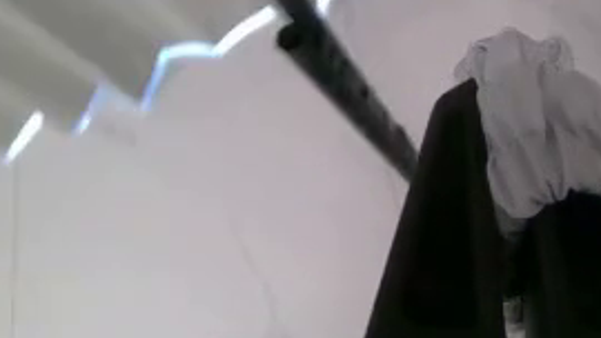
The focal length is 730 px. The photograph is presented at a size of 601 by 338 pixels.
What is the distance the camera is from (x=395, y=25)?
1436mm

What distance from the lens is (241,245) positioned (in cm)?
139.8

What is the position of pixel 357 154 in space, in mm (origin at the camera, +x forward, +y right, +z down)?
(1362, 112, -28)

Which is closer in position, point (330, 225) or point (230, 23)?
point (330, 225)

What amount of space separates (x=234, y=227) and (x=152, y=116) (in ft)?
1.167

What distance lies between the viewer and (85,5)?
1436mm

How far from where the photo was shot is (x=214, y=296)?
1381mm

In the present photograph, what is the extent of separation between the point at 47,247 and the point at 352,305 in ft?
2.290

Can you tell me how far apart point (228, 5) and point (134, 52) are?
0.222 m

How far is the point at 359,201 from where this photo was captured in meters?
1.325

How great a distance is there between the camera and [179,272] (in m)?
1.437

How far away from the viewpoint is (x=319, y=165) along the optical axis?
139.0 centimetres

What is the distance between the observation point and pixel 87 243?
1561 mm

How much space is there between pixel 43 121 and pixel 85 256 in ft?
1.147

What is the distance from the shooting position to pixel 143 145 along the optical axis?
1598 millimetres

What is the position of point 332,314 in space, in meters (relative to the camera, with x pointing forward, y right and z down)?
(1.265, 0.062, 0.249)

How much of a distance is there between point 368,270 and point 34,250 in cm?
74.8

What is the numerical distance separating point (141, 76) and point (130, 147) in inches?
6.06

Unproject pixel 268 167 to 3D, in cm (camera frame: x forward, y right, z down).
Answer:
(143.9, -5.5, -0.3)
